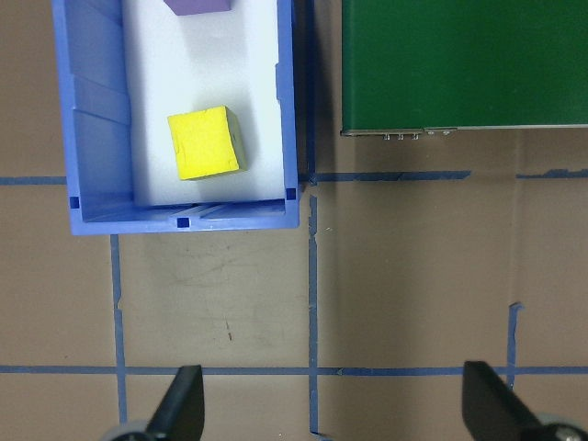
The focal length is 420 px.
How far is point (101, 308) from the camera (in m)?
0.53
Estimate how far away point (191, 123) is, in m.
0.41
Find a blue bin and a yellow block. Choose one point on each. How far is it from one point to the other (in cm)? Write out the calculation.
Blue bin: pixel (88, 25), depth ~ 39.8 cm
Yellow block: pixel (207, 135), depth ~ 41.5 cm
Offset across the image ~ 14.8 cm
Depth offset = 41.5 - 39.8 = 1.7 cm
Distance = sqrt(offset across the image**2 + depth offset**2) = sqrt(14.8**2 + 1.7**2) = 14.9 cm
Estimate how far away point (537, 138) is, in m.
0.48
